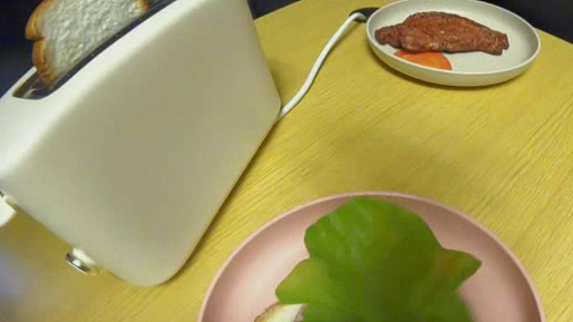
(1) Depth to the pink plate at column 231, row 302, please.
Solution: Depth: 20.5 cm.
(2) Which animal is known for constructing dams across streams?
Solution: The beaver is known for constructing dams across streams.
(3) What's the depth of the white toaster at column 136, row 134 in this frame?
Solution: It's roughly 19.8 cm from the lens.
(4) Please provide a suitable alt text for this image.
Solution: A white appliance holding a slice of bread stands beside a pink plate with a green leaf, with a piece of meat on a pale plate behind.
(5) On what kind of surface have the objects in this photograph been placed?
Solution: The objects have been placed on a yellowish table with a wood-grain finish.
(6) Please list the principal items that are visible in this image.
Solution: Toaster, bread, lettuce leaf, two plates, cooked meat, orange-red slice, white cable, table
